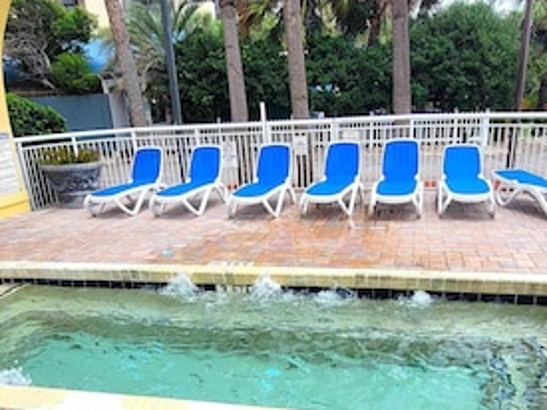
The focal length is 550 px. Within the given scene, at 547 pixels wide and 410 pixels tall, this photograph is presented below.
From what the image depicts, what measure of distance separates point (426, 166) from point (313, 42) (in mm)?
13327

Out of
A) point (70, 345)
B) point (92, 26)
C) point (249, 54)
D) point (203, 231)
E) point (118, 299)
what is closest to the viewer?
point (70, 345)

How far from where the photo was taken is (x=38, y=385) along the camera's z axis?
393 cm

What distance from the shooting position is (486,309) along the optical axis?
4.68 metres

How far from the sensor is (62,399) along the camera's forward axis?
302cm

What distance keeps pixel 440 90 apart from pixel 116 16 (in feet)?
47.3

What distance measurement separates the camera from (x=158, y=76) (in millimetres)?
23249

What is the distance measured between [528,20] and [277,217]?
35.2 feet

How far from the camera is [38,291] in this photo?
5.93 m

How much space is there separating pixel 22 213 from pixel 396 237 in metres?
6.36

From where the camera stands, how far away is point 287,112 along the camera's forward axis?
22.7 meters

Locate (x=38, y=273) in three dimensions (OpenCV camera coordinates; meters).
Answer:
(-2.55, 0.78, 6.01)

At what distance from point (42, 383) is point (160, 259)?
87.8 inches

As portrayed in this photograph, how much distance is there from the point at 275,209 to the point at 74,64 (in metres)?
19.2

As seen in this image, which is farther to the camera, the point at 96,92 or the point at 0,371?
the point at 96,92

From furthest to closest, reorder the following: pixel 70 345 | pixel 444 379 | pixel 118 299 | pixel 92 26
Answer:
pixel 92 26 → pixel 118 299 → pixel 70 345 → pixel 444 379

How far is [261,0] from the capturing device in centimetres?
1923

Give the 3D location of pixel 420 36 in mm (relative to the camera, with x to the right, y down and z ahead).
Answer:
(5566, -6083, 22152)

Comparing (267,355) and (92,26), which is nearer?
(267,355)

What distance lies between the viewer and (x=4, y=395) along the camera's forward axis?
3096 millimetres

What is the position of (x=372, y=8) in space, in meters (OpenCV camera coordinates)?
(3.42, -6.44, 20.28)

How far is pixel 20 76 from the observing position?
2528cm

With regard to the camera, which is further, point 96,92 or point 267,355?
point 96,92
